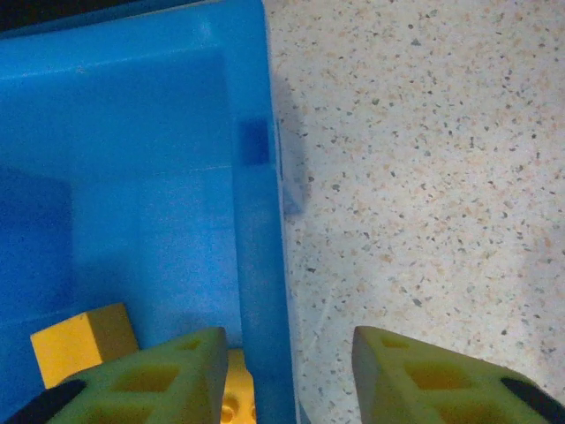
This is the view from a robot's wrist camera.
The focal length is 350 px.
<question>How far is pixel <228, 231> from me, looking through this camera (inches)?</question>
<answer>It's 7.5 in away.</answer>
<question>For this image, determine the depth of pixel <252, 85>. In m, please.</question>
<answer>Around 0.084 m.</answer>
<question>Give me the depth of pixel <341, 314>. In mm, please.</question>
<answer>Somewhere near 184 mm.</answer>
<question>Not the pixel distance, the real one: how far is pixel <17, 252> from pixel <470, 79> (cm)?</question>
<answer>~25.4 cm</answer>
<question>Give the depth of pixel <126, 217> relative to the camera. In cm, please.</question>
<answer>Maybe 19.9 cm.</answer>
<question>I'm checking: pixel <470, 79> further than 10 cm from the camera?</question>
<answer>Yes</answer>
